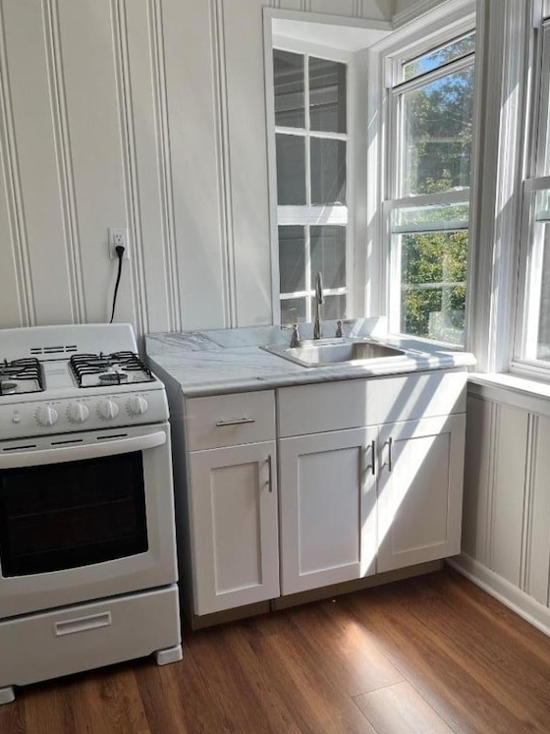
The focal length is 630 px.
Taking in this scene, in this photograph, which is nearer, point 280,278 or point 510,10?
point 510,10

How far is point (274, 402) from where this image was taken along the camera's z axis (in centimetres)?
207

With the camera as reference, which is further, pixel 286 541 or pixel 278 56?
pixel 278 56

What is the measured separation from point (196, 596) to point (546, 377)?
4.64 feet

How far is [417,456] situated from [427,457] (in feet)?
0.14

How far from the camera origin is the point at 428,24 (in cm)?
262

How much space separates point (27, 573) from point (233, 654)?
2.36 ft

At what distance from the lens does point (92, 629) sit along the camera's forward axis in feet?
6.23

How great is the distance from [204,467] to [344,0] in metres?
2.04

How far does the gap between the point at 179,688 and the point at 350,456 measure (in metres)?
0.93

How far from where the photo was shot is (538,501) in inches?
83.9

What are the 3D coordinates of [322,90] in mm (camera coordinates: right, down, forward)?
(214, -1241, 2859)

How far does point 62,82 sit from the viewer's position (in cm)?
228

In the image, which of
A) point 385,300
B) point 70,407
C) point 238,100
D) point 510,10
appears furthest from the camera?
point 385,300

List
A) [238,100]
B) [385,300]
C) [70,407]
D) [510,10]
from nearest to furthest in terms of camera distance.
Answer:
[70,407] → [510,10] → [238,100] → [385,300]

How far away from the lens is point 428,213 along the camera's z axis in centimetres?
275

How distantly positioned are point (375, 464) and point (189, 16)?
1829mm

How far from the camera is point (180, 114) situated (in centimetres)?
246

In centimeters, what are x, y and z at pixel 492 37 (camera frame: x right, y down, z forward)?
(75, -113, 220)

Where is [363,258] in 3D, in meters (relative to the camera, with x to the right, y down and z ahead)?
(0.43, -0.52, 3.03)

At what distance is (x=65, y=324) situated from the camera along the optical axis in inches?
93.0

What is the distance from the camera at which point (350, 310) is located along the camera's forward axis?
3.05m

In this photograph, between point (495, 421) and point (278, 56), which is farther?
point (278, 56)
